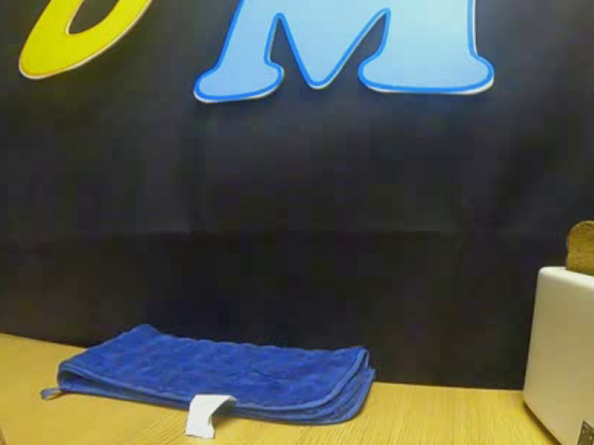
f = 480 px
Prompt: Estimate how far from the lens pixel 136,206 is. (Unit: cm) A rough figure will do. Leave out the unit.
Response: 59

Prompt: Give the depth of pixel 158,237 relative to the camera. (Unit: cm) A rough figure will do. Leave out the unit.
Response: 58

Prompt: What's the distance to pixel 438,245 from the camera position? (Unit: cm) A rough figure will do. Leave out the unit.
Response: 49

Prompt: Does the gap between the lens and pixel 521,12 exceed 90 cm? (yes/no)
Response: no

